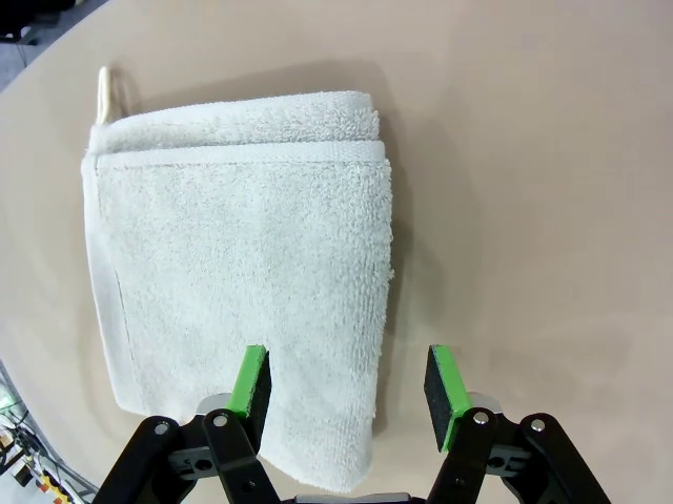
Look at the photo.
Estimate the camera's range to the point at (x=481, y=484). -> 7.3 cm.
Which is closest to the camera between the cream-white towel near (x=237, y=264) and the point at (x=432, y=391)? -> The point at (x=432, y=391).
What's the camera depth reading for the point at (x=226, y=79)? -> 15.3 cm.
What's the distance to the point at (x=88, y=406) from the camera position? -> 34.8 cm.
